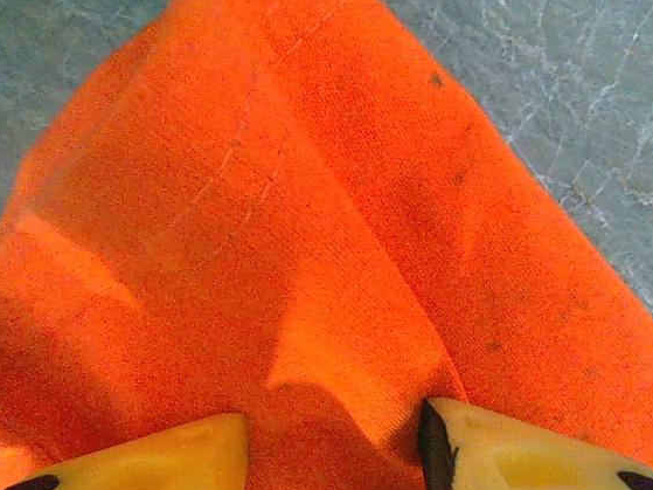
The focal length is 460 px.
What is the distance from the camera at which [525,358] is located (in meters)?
0.088

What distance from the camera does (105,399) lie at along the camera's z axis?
0.087m

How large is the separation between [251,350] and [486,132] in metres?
0.060

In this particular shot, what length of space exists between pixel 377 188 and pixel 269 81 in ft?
0.092

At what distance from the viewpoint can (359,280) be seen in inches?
3.43

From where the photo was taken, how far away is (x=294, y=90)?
3.36 inches

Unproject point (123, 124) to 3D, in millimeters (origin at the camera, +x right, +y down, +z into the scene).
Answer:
(-36, -21, 81)

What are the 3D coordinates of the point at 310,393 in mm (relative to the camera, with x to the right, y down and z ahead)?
(-3, 28, 87)

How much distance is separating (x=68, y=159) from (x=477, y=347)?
0.085 m

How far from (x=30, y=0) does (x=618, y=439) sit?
14.3 centimetres

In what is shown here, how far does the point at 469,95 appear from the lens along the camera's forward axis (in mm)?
87

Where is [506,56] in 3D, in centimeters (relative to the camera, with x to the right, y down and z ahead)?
(3.3, -3.5, 8.5)

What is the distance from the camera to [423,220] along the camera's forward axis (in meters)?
0.087

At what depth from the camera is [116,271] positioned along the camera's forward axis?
85mm

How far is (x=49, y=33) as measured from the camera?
0.291 feet

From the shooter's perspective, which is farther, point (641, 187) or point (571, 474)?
point (641, 187)

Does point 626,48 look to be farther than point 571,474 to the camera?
Yes

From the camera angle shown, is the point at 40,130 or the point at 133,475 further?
the point at 40,130

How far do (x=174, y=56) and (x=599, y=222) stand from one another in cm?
8.5

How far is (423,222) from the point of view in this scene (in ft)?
0.286
